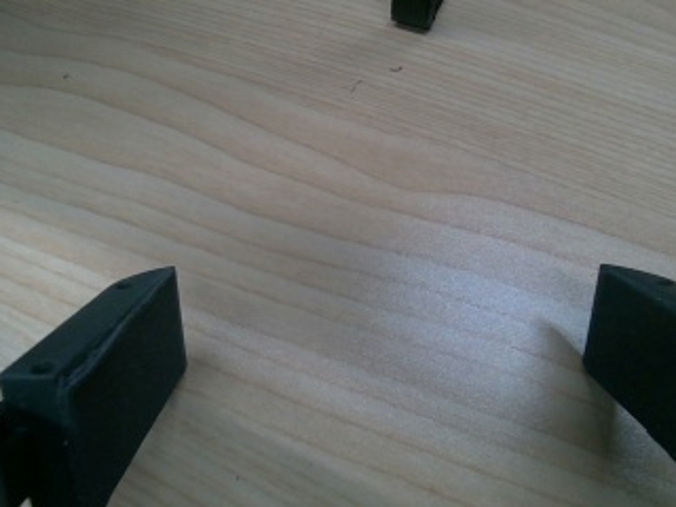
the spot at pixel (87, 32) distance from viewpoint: 13.7 cm
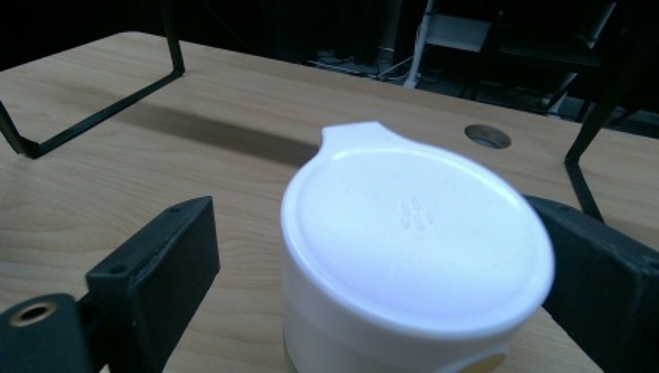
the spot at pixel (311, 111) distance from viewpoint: 36.2 cm
